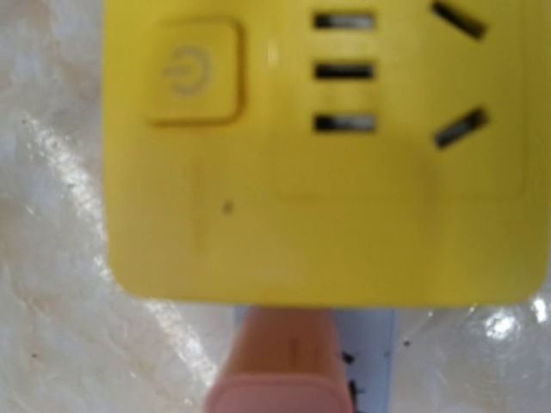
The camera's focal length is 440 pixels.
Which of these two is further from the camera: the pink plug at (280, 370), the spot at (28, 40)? spot at (28, 40)
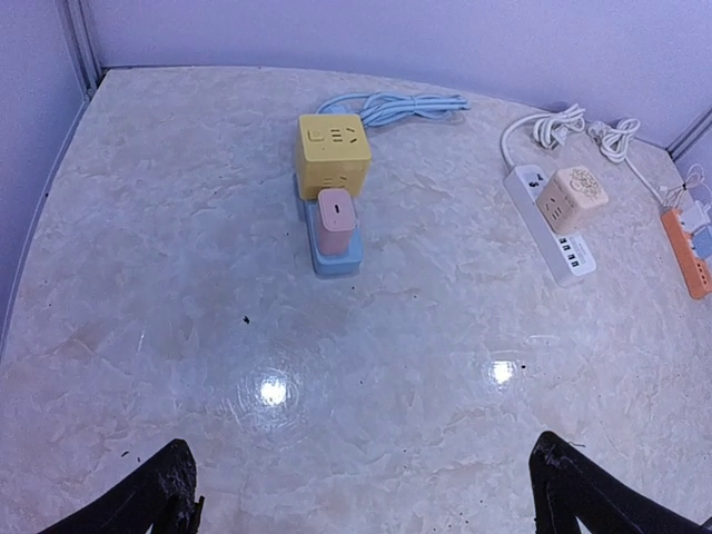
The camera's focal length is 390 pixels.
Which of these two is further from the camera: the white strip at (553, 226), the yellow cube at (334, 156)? white strip
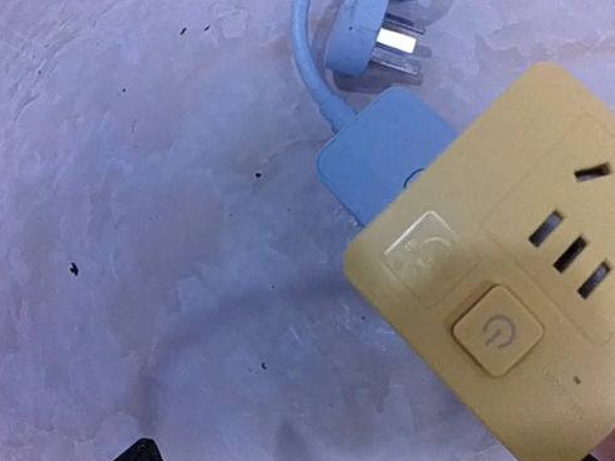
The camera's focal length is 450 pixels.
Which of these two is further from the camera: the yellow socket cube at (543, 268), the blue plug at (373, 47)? blue plug
